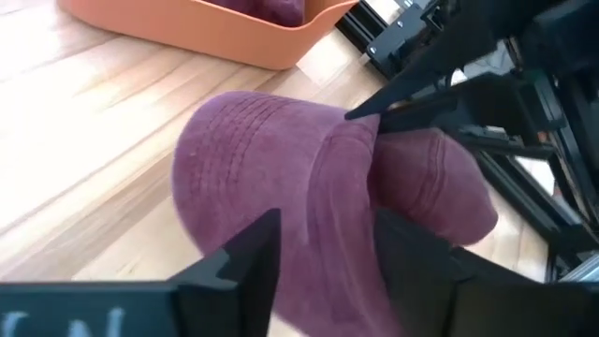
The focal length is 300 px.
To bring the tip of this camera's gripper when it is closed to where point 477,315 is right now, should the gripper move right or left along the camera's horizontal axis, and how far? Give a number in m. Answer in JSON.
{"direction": "right", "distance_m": 0.021}

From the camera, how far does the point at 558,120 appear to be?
0.410ft

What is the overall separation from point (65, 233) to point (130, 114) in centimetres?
10.7

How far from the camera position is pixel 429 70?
5.38 inches

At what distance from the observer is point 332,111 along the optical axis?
15.8cm

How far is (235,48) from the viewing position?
313 mm

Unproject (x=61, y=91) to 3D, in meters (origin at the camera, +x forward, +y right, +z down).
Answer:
(0.244, -0.196, -0.065)

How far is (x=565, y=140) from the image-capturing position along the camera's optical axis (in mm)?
126

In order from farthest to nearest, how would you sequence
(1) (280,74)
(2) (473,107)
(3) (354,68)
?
(3) (354,68)
(1) (280,74)
(2) (473,107)

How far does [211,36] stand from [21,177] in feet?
0.64

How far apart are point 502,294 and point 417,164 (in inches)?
3.88

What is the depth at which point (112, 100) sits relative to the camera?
0.26 m

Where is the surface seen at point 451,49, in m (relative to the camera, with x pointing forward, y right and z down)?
(0.127, 0.063, -0.052)

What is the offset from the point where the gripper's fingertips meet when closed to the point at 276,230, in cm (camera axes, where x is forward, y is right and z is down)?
(-1.8, -1.8, -0.1)

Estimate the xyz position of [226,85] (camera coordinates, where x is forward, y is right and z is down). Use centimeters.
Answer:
(31.7, -8.0, -9.0)

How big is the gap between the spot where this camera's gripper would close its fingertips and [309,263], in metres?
0.02

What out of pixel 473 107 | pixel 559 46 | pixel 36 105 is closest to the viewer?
pixel 559 46

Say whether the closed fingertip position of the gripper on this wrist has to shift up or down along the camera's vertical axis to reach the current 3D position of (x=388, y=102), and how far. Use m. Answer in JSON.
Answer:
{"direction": "up", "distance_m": 0.053}

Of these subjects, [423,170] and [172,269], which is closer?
[423,170]

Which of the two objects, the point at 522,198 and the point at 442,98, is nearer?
the point at 442,98

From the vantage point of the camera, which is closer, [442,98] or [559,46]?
[559,46]

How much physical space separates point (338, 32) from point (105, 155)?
1.145 ft

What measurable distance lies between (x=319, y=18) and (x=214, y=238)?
0.800 feet

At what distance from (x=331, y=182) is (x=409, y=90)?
62 mm

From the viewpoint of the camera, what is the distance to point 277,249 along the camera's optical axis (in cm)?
9.4

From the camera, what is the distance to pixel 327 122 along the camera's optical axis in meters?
0.15

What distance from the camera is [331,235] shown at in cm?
11.7
